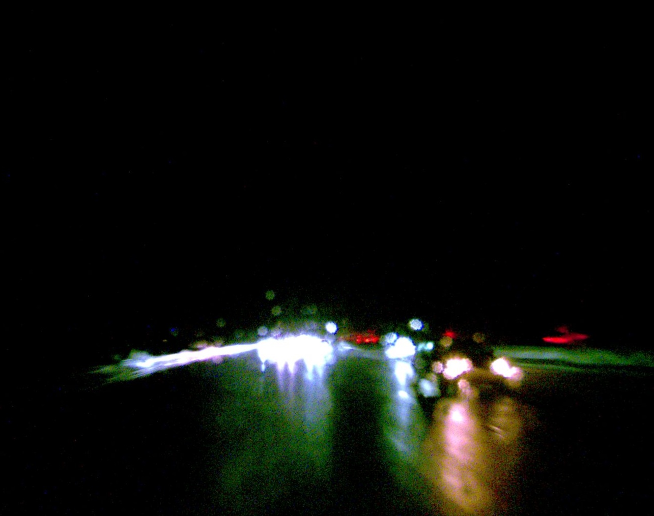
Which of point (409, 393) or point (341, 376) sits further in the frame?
point (341, 376)

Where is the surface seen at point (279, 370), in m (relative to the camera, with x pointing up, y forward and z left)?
(-5.79, 23.57, 2.39)

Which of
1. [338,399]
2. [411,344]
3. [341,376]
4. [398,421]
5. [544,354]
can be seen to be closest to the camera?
[398,421]

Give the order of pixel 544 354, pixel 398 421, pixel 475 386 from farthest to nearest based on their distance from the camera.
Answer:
pixel 544 354
pixel 475 386
pixel 398 421

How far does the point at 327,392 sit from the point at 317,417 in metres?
4.35

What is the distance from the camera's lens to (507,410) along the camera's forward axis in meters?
10.5

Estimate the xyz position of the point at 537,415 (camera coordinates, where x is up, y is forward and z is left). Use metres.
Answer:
(-3.17, 9.71, -4.21)

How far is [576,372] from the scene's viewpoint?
1969 centimetres

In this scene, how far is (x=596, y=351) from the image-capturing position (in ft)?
63.5

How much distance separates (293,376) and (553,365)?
11.3 m

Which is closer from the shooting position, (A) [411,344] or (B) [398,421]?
(B) [398,421]

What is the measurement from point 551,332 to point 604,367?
164 ft

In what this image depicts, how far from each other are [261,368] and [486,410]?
1722 centimetres

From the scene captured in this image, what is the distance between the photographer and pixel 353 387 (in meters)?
14.9

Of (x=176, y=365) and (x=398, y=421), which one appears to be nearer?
(x=398, y=421)

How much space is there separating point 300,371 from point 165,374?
6.75 meters

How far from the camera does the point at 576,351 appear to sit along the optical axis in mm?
20443

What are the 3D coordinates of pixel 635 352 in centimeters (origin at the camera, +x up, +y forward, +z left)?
(-334, 1748, -1044)

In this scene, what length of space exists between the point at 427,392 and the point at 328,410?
4.38 metres

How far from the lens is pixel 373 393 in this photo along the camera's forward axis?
13587 millimetres

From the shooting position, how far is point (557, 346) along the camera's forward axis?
23115 millimetres

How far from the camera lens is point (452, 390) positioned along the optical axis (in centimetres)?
1456

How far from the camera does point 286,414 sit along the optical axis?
10.1 metres
